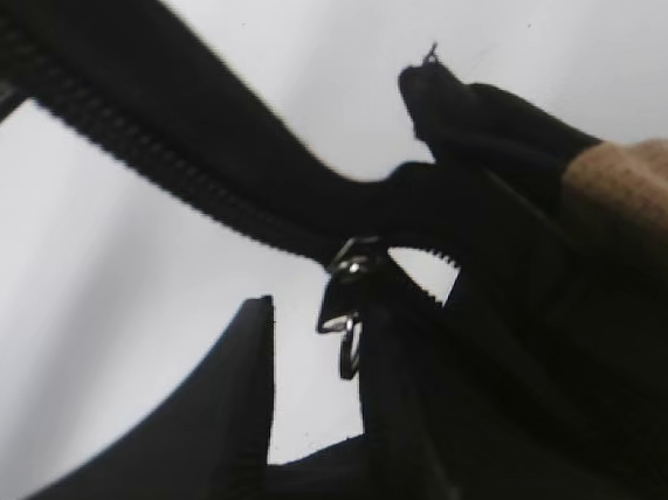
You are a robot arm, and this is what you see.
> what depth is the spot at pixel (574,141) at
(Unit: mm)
113
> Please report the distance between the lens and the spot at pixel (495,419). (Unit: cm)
7.7
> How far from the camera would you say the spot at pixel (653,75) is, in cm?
26.5
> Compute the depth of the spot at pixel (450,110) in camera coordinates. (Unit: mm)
110
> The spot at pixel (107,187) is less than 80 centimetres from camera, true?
yes
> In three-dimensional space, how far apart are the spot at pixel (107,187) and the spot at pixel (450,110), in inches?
13.9
